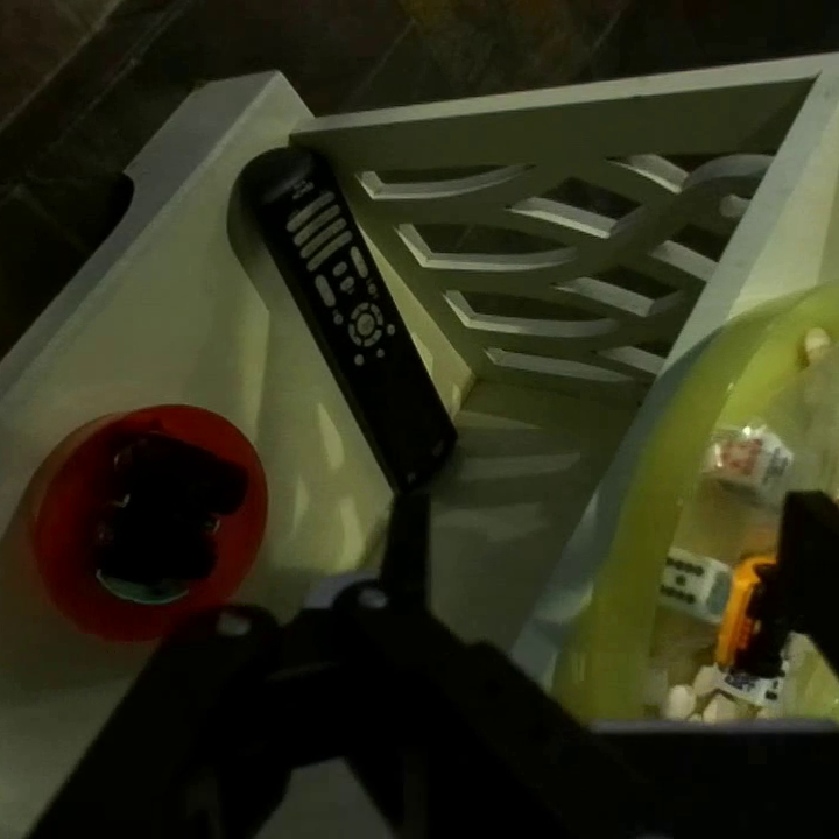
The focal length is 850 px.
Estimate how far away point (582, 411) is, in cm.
55.2
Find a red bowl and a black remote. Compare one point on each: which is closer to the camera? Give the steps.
Red bowl: at (77, 548), depth ≈ 39.9 cm
Black remote: at (357, 315), depth ≈ 49.5 cm
Depths: 39.9 < 49.5
Closer to the camera: red bowl
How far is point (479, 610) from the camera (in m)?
0.513
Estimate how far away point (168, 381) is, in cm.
44.1
